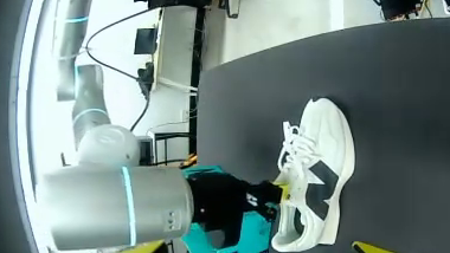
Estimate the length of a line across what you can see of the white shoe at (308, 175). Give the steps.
Actual span ≈ 12.3 cm
Opposite edges: (279, 172), (348, 180)
Apparent span = √((348 - 279)² + (180 - 172)²) = 69 px
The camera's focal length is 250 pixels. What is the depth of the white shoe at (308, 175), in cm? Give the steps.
Depth = focal length · actual span / apparent span = 250 · 12.3 / 69 = 44.6 cm
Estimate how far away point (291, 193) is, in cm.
42.5
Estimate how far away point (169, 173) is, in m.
0.291
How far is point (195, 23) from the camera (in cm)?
314.3
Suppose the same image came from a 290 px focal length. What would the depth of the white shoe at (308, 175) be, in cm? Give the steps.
Depth = focal length · actual span / apparent span = 290 · 12.3 / 69 = 51.7 cm
